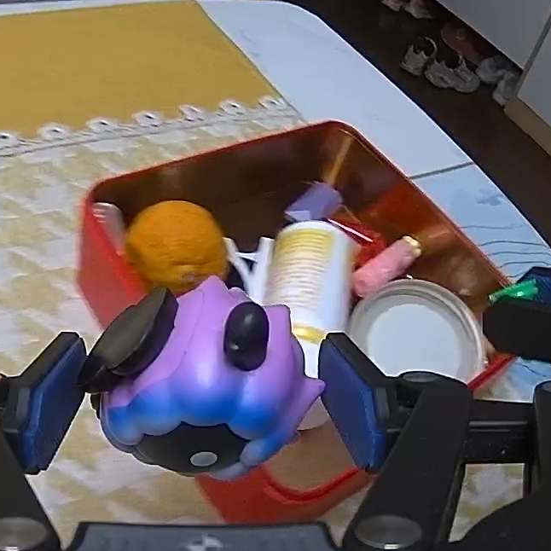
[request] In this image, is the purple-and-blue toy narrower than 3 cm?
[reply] No.
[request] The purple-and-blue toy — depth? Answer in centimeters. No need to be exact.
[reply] I'd estimate 12 cm.
